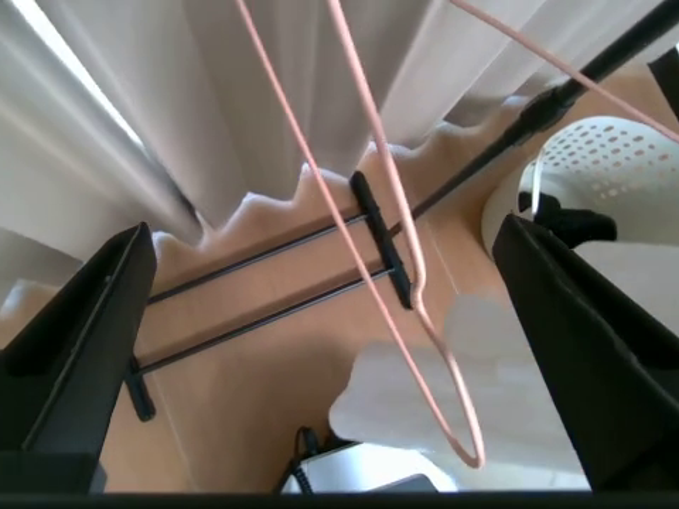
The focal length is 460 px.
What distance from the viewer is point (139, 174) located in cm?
64.9

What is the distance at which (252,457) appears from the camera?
113.8 centimetres

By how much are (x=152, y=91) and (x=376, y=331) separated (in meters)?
0.875

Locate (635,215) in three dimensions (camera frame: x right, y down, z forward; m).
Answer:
(0.706, -0.094, 1.185)

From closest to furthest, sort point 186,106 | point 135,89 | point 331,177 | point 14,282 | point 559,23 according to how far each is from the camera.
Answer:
1. point 135,89
2. point 186,106
3. point 559,23
4. point 14,282
5. point 331,177

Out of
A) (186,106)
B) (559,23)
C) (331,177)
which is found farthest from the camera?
(331,177)

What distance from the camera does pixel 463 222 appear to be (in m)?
1.318

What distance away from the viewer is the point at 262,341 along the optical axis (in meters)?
1.188

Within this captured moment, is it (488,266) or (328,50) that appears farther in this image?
(488,266)

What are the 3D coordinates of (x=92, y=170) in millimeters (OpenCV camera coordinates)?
(-364, -125, 647)

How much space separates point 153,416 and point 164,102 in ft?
2.829

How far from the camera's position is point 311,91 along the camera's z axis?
792 millimetres

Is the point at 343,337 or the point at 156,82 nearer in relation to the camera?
the point at 156,82

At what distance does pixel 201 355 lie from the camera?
116.2 centimetres

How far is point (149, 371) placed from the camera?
1.134 metres

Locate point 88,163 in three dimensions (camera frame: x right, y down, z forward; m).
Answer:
(-0.353, -0.129, 0.616)

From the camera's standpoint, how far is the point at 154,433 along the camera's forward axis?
111.5cm

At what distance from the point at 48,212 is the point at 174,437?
68.0cm

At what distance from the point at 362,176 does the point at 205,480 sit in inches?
34.86

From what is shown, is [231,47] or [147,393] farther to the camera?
[147,393]

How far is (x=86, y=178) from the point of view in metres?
0.695

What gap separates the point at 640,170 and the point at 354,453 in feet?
2.995

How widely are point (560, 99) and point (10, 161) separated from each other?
0.631m
